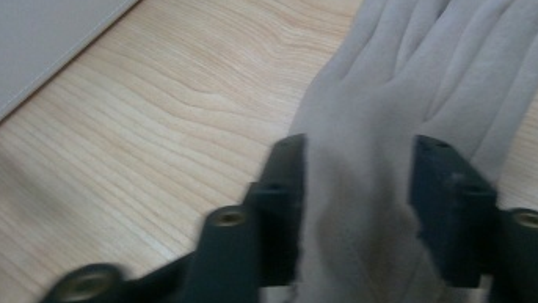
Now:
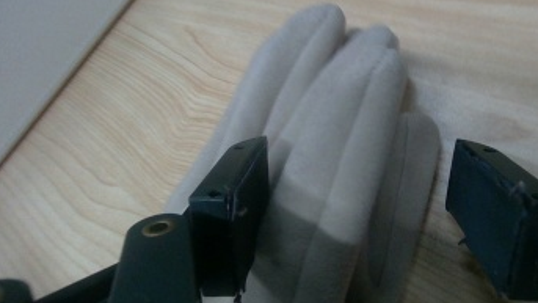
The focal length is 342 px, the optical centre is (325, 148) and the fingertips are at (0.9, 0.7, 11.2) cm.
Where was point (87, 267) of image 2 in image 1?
[191, 156]
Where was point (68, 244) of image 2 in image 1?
[163, 138]
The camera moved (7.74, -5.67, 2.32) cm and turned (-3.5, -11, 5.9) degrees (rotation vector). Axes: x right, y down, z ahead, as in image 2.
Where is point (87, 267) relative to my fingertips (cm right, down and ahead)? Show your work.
Match in image 1: (191, 156)
Lens distortion: small
Without the rotation = (191, 156) rotated by (3.5, 11, -5.9) degrees = (263, 145)
Disparity in x = 263 − 87 = 176 px
Pixels from centre = 263 − 325 = -62 px
Depth = (focal length × move right − pixels from centre × move ahead) / disparity = (342 × 7.74 − (-62) × 2.32) / 176 = (2647.08 − (-143.84)) / 176 = 2790.92 / 176 = 15.9 cm
Right of the camera ≈ -11.2 cm
Down from the camera ≈ 5.6 cm
From the fingertips = (right, down, depth) − fingertips = (-11.2, 5.6, 15.9) − (0.9, 0.7, 11.2) = (-12.1, 4.9, 4.7) cm
Would closing now pinch that exact spot? no
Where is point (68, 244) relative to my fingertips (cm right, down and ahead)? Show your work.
Match in image 1: (163, 138)
Lens distortion: small
Without the rotation = (163, 138) rotated by (3.5, 11, -5.9) degrees = (236, 131)
Disparity in x = 236 − 68 = 168 px
Pixels from centre = 236 − 325 = -89 px
Depth = (focal length × move right − pixels from centre × move ahead) / disparity = (342 × 7.74 − (-89) × 2.32) / 168 = (2647.08 − (-206.48)) / 168 = 2853.56 / 168 = 17.0 cm
Right of the camera = (x − centre x) × depth / focal length = (68 − 325) × 17.0 / 342 = -12.8 cm
Down from the camera = (y − centre y) × depth / focal length = (244 − 148) × 17.0 / 342 = 4.8 cm
From the fingertips = (right, down, depth) − fingertips = (-12.8, 4.8, 17.0) − (0.9, 0.7, 11.2) = (-13.7, 4.1, 5.8) cm
Would closing now pinch that exact spot? no
